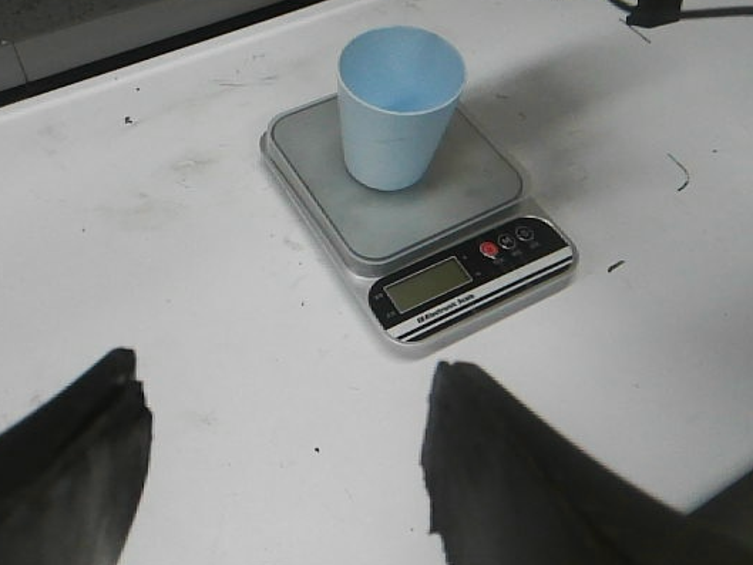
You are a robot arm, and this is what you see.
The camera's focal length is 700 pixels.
The length of the cup is what? 100 mm
Would a 30 mm slot accommodate the cup widthwise? no
please estimate depth for the scale 449 mm
